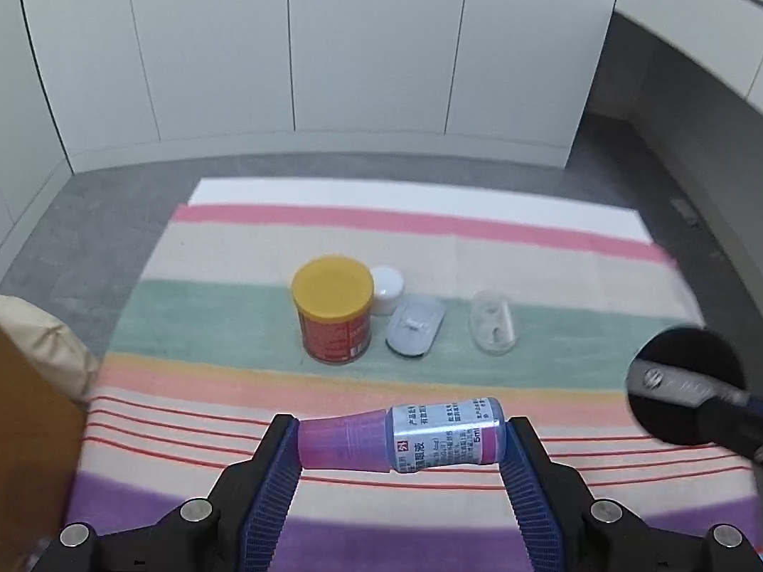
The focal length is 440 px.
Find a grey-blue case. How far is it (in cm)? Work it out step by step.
Position in the image: (415, 326)
Opposite edges: (392, 315), (436, 335)
Apparent span = sqrt((436 - 392)**2 + (335 - 315)**2) = 48 px
True span ~ 3.8 cm
Depth = focal length * true span / apparent span = 440 * 3.8 / 48 = 34.8 cm
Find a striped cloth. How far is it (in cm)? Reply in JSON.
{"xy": [472, 247], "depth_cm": 41.6}
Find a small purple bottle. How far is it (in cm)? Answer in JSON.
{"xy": [408, 437], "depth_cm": 10.9}
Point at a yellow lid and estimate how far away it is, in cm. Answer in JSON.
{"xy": [333, 309], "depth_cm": 28.4}
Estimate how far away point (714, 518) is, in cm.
25.4
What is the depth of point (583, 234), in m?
0.446
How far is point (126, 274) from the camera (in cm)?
96.0
